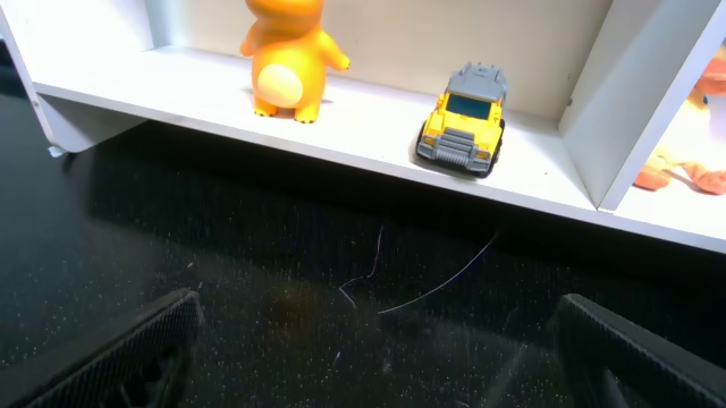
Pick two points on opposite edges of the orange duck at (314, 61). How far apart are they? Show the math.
Real span ≈ 8.4 cm
Opposite edges: (253, 61), (349, 61)
Apparent span = 349 − 253 = 96 px
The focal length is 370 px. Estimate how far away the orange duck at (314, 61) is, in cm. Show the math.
Distance from the camera = focal length × real span ÷ apparent span = 370 × 8.4 ÷ 96 = 32.4 cm
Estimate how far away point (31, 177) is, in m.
0.377
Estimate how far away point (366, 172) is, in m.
0.453
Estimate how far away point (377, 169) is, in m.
0.305
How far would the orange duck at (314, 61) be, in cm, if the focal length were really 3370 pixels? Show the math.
Distance from the camera = focal length × real span ÷ apparent span = 3370 × 8.4 ÷ 96 = 294.9 cm
